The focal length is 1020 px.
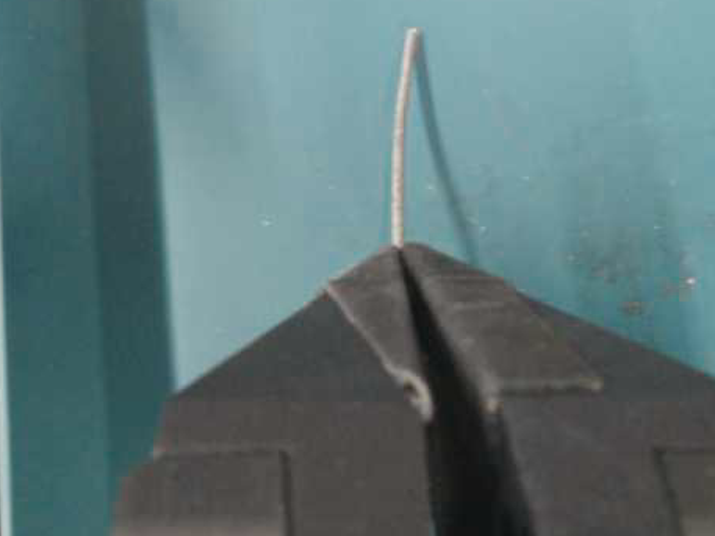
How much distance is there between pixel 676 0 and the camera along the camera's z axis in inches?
7.79

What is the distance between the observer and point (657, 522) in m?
0.075

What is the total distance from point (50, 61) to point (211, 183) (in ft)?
0.144

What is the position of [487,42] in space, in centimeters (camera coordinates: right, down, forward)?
(2.6, -4.4, 20.0)

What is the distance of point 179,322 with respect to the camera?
0.197 metres

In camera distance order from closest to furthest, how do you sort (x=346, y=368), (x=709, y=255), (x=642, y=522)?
1. (x=642, y=522)
2. (x=346, y=368)
3. (x=709, y=255)

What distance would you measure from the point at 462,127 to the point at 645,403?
0.116 metres

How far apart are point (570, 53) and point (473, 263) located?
0.045m

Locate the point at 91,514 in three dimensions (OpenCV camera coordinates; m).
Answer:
(-0.051, 0.047, 0.193)

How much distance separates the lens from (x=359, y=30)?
7.98 inches

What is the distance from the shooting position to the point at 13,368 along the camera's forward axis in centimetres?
19.8

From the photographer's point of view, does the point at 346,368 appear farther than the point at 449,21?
No

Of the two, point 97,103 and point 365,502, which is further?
point 97,103

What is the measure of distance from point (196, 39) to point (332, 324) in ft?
0.367

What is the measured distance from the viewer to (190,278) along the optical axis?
19.8 cm

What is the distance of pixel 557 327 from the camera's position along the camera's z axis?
0.355 ft

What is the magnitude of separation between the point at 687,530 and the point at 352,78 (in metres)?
0.141

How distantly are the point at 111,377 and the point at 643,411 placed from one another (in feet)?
0.431

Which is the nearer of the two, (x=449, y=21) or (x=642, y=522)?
(x=642, y=522)

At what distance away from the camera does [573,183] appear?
0.195 meters

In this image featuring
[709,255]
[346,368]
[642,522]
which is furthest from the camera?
[709,255]

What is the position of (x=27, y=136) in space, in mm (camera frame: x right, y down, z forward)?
(-68, -27, 205)

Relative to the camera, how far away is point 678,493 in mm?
78
